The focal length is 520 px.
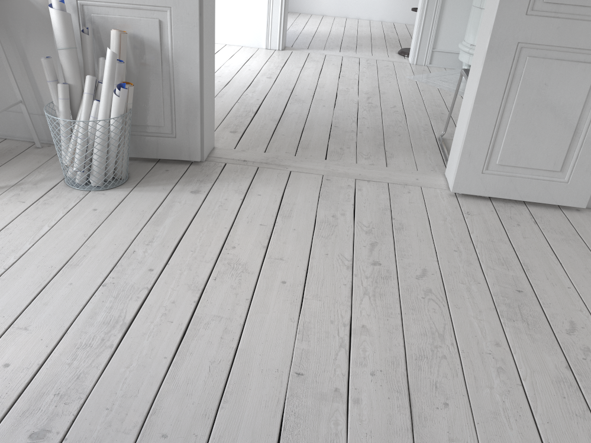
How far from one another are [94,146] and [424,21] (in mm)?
3930

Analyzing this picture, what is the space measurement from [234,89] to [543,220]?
8.12 feet

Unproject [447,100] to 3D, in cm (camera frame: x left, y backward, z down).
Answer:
(-123, -425, -98)

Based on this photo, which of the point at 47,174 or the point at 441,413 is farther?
the point at 47,174

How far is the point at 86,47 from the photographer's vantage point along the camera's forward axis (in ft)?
7.83

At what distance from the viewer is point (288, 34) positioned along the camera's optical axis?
625 centimetres

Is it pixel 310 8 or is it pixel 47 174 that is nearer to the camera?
pixel 47 174

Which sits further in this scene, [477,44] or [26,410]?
[477,44]

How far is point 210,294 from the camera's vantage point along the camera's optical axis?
1829 millimetres

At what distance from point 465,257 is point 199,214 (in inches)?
45.1

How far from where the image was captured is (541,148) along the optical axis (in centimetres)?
250

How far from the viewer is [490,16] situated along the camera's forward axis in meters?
2.37

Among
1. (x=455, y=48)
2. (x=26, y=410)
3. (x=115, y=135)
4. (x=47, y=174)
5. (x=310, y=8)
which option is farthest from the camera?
(x=310, y=8)

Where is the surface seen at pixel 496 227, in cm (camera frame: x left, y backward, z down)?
(-93, -243, 3)

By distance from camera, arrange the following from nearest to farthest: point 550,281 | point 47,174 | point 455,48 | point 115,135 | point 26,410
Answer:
point 26,410 < point 550,281 < point 115,135 < point 47,174 < point 455,48

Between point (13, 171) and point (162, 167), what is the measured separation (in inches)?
27.5

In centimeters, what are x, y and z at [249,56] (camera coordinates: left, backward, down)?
(45, -508, -160)

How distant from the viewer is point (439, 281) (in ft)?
6.59

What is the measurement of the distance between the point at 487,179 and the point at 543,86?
1.63 ft

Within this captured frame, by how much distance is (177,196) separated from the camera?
2439 millimetres

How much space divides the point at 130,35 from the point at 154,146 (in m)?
0.55

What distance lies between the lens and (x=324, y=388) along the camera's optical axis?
1493mm

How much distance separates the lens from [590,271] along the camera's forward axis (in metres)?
2.15
